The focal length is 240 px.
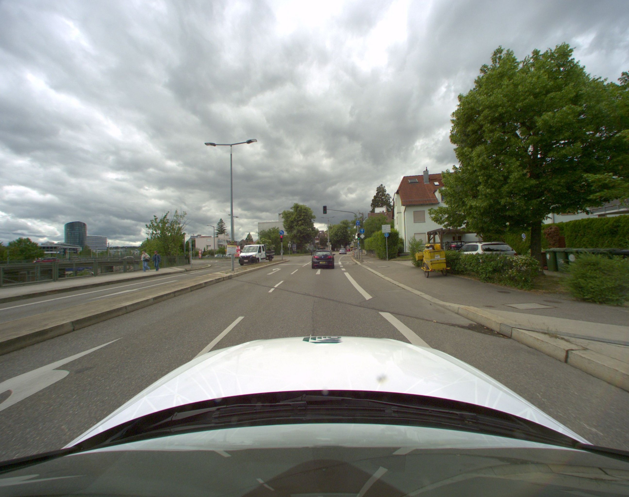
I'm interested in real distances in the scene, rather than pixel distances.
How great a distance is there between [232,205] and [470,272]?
549 inches

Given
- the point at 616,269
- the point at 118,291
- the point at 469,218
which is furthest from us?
the point at 118,291

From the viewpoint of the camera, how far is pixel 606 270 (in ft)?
16.7

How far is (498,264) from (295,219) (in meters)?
61.3

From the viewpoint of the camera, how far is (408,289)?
8.46m

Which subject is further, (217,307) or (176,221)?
(176,221)

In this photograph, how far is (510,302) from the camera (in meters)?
5.76

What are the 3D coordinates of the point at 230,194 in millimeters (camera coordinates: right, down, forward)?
(-5664, -3349, 15076)

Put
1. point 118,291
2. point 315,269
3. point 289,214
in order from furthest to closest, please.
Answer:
point 289,214 > point 315,269 > point 118,291

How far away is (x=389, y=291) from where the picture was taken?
8435 mm

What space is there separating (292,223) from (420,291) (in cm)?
6158

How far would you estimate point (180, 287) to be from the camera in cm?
849

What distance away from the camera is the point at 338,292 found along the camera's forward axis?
829 centimetres

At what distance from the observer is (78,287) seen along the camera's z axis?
11.3 metres

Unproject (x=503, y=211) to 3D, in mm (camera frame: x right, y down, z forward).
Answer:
(5824, -1123, 7414)

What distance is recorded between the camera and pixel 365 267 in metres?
18.3

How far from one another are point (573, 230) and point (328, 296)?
724 inches

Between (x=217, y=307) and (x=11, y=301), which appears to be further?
(x=11, y=301)

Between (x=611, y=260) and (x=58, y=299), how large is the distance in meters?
16.1

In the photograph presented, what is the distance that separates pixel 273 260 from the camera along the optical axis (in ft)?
85.2

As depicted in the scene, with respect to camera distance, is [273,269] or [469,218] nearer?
[469,218]

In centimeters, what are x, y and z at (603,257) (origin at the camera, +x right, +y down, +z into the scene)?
(636, 22, 526)

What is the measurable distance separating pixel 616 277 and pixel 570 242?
15.2m
